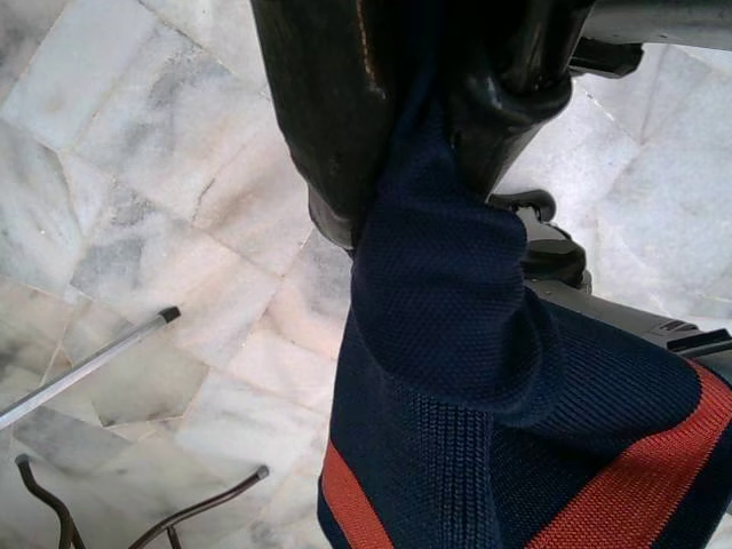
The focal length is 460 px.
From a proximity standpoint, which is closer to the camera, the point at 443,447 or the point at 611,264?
the point at 443,447

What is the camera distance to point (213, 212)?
81.9cm

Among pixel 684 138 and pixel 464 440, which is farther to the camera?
pixel 684 138

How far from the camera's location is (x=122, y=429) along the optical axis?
1.031 m

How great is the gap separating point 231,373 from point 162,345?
15.0cm

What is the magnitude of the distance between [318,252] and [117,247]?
379 millimetres

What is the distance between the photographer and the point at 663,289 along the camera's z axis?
0.816 metres

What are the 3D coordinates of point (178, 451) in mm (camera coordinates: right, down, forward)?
(-439, 396, 1057)

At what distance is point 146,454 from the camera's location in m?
1.063

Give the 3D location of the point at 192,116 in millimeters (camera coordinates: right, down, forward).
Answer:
(-291, -277, 757)

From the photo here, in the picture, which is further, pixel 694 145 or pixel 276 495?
pixel 276 495

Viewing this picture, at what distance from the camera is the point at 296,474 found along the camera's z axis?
3.564ft

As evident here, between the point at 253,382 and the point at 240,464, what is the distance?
0.246 m

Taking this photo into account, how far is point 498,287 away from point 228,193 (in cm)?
80.5

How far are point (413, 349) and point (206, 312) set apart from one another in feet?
2.968

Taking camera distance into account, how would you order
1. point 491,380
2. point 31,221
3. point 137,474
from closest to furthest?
point 491,380 < point 31,221 < point 137,474

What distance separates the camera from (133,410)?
100.7 centimetres

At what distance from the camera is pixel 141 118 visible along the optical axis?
761 mm

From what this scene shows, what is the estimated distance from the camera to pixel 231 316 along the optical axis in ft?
2.968

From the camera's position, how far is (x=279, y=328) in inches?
36.08

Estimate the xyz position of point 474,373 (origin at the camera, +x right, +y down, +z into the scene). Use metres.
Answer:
(0.014, 0.012, 0.060)

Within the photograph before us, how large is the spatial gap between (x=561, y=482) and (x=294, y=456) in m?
1.062

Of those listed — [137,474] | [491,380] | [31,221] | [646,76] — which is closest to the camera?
[491,380]
